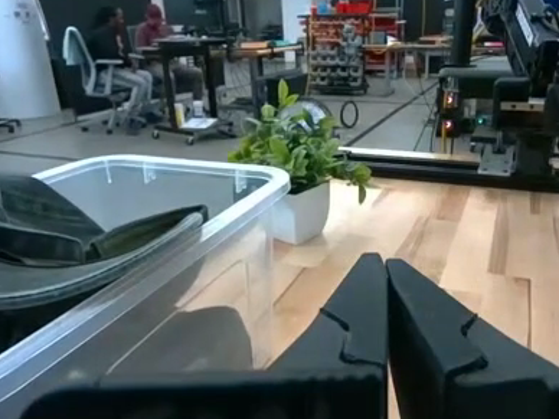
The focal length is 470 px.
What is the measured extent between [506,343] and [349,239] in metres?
0.47

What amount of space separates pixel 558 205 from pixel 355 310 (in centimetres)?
60.4

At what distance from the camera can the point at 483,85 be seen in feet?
2.68

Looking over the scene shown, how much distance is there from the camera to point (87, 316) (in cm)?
18.8

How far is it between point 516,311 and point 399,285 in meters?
0.36

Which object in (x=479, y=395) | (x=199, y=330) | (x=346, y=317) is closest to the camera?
(x=479, y=395)

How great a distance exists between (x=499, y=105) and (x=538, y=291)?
0.782ft

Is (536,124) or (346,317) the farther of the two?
(536,124)

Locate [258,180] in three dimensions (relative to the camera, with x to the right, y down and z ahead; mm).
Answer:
(-14, -21, 345)

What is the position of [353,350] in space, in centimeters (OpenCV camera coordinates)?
(1.0, 1.9, 6.3)

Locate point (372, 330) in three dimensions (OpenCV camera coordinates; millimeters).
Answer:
(14, 18, 69)

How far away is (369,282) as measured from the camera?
0.09 metres

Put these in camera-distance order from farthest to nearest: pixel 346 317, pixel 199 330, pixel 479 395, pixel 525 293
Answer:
1. pixel 525 293
2. pixel 199 330
3. pixel 346 317
4. pixel 479 395

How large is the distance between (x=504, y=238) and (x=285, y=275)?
0.25m

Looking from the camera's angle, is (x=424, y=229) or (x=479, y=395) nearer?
(x=479, y=395)

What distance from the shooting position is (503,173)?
62.0 cm

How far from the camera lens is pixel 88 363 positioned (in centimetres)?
19.0

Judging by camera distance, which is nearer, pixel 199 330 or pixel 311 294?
pixel 199 330

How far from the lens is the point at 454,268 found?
45.7cm

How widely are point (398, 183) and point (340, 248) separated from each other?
21.7cm

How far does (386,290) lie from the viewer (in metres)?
0.08

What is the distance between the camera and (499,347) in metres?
0.06

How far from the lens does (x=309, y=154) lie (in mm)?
493
